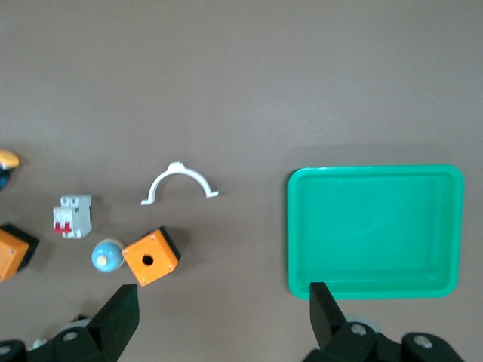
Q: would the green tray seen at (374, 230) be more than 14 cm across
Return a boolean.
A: true
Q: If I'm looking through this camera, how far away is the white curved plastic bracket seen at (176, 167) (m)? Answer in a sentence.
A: The white curved plastic bracket seen at (176, 167) has a depth from the camera of 0.564 m.
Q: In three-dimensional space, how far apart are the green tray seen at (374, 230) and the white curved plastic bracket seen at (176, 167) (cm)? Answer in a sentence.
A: A straight line from the green tray seen at (374, 230) to the white curved plastic bracket seen at (176, 167) would be 41.1 cm long.
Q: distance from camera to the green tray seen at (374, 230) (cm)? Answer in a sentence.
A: The depth of the green tray seen at (374, 230) is 58.3 cm.
